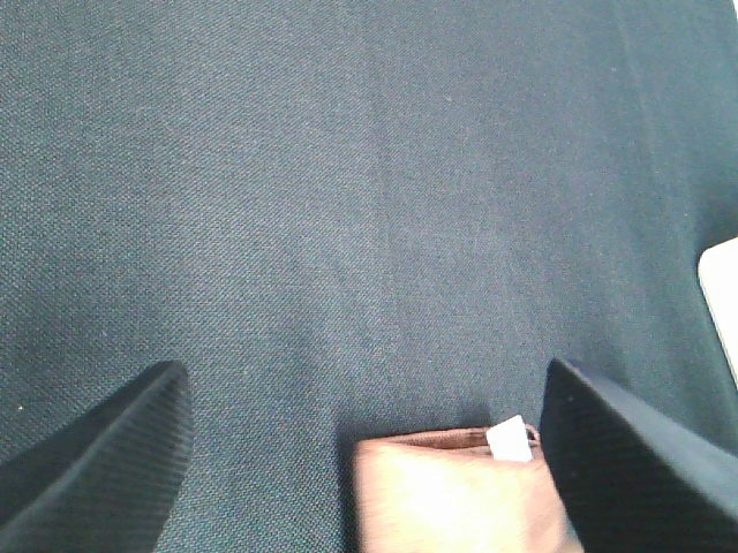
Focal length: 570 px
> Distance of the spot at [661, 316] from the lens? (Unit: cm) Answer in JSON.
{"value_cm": 46.2}
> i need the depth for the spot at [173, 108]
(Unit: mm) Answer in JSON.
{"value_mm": 288}
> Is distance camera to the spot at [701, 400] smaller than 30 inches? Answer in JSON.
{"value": true}
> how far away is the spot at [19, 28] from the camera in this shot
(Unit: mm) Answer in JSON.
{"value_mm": 260}
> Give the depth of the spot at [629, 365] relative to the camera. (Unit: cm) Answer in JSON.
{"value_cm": 42.8}
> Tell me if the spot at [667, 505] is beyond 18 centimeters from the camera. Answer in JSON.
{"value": false}
